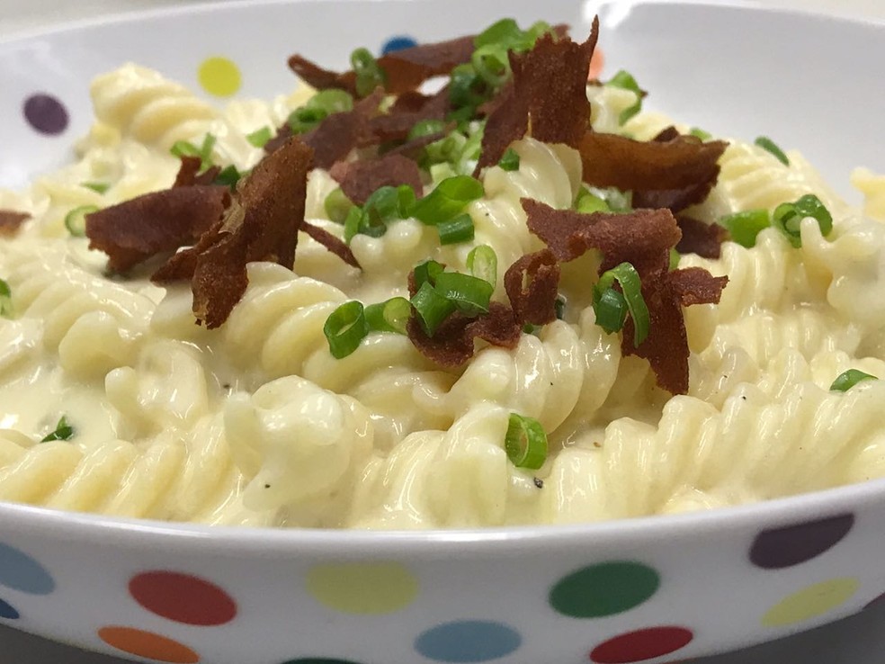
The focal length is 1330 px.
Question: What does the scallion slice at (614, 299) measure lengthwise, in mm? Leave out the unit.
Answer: 12

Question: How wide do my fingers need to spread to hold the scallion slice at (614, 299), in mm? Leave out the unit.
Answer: 7

